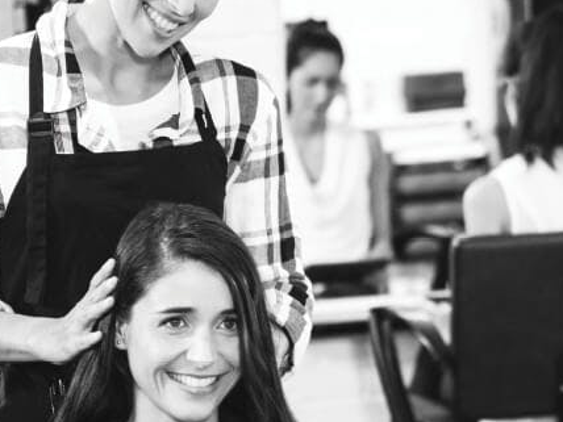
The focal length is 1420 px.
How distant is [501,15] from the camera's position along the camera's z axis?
10.9 feet

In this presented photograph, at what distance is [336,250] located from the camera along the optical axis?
3.28 metres

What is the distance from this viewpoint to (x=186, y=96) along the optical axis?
1.67 metres

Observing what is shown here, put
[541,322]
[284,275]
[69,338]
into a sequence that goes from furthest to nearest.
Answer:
[541,322] > [284,275] > [69,338]

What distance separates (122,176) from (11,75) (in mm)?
169

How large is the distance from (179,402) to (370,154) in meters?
1.72

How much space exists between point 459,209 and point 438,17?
0.45 metres

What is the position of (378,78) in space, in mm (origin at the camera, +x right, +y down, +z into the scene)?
(221, -304, 3237)

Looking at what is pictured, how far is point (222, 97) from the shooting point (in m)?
1.71

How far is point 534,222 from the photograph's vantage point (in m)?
2.87

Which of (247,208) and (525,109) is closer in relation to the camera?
(247,208)

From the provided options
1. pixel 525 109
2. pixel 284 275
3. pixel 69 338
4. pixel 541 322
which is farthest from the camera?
pixel 525 109

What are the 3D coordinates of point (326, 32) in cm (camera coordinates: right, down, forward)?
(10, -40, 320)

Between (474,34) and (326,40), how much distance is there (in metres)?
0.36

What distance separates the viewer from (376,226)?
3306 mm

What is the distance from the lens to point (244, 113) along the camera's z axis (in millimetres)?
1726

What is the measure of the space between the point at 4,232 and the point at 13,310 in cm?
9

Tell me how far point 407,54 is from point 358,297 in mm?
572

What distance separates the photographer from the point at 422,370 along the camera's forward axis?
119 inches

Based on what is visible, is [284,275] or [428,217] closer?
[284,275]

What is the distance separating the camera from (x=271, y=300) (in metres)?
1.71

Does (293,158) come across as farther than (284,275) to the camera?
Yes

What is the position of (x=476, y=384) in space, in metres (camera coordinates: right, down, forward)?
(0.34, 0.31, 2.51)
